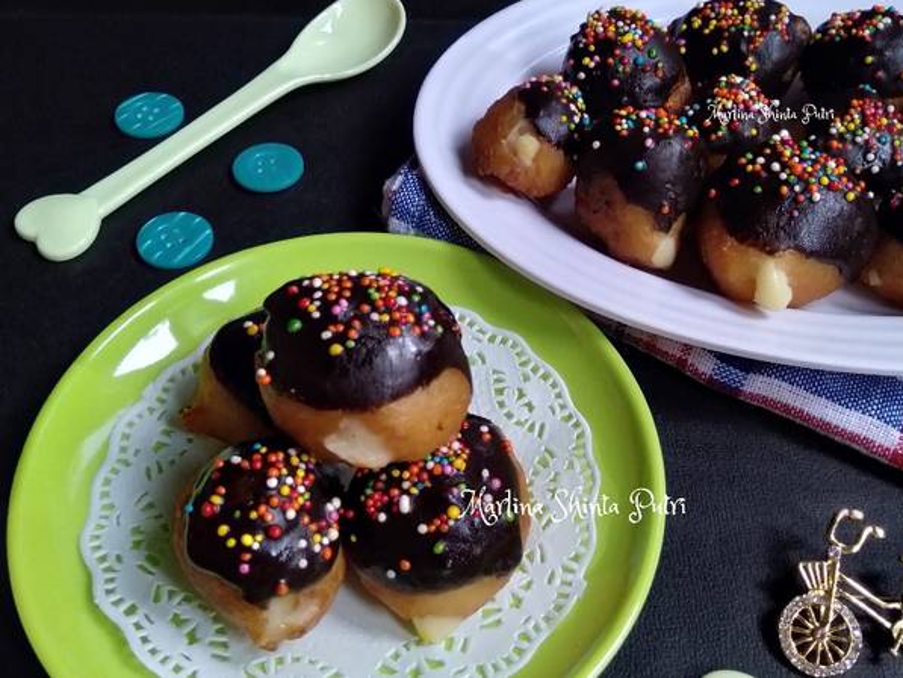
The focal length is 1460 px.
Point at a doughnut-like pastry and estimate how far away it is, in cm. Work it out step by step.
Location: (440, 527)
Endpoints: (383, 603), (504, 439)
Size in pixels = sqrt((504 - 383)^2 + (603 - 439)^2) = 204 px
Physical size ≈ 4.6 cm
Depth = focal length * physical size / size in pixels = 1460 * 4.6 / 204 = 32.9 cm
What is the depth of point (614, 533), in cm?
34.8
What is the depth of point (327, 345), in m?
0.320
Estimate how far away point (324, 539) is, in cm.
32.4
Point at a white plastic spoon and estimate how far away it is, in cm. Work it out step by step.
Location: (295, 68)
Endpoints: (29, 241), (398, 2)
Size in pixels = sqrt((398 - 29)^2 + (241 - 2)^2) = 440 px
Physical size ≈ 14.0 cm
Depth = focal length * physical size / size in pixels = 1460 * 14.0 / 440 = 46.5 cm
